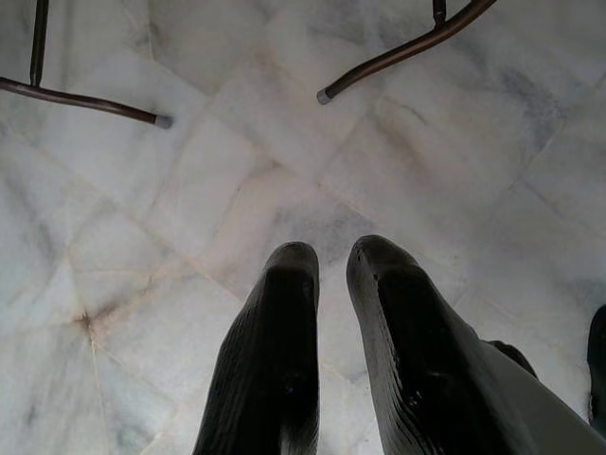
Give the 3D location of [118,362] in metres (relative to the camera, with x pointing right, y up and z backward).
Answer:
(-0.370, -0.260, -0.752)

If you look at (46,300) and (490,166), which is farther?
(46,300)

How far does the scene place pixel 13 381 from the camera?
79.9 centimetres

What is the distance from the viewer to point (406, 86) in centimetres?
70.8

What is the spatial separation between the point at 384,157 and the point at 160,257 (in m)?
0.473

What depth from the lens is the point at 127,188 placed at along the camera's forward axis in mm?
800

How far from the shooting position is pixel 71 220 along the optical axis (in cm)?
82.0

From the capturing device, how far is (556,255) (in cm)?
62.4

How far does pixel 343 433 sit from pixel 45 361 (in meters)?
0.620

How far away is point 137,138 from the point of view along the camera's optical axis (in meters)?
0.815

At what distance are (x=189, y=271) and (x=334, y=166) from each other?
342 millimetres

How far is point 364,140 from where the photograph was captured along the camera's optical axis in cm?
71.0

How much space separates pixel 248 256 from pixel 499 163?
475mm

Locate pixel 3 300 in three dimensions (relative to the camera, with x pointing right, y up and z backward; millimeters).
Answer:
(-659, -153, -829)

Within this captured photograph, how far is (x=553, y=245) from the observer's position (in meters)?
0.627

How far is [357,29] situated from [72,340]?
2.770 ft

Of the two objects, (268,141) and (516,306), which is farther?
(268,141)

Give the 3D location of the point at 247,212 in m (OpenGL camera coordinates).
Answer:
(-0.113, 0.032, -0.735)

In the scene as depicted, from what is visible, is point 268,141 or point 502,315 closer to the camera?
point 502,315

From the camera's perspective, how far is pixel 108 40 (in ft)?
2.843

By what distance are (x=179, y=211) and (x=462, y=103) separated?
1.872ft
